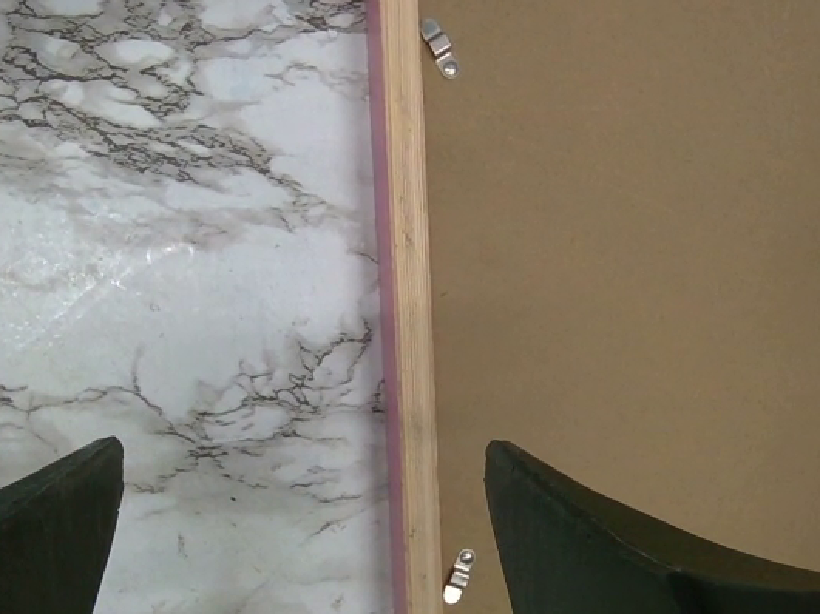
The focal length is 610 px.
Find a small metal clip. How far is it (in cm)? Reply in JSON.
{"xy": [457, 582], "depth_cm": 26.1}
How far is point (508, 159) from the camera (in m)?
0.25
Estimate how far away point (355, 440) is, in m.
0.25
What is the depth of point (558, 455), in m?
0.27
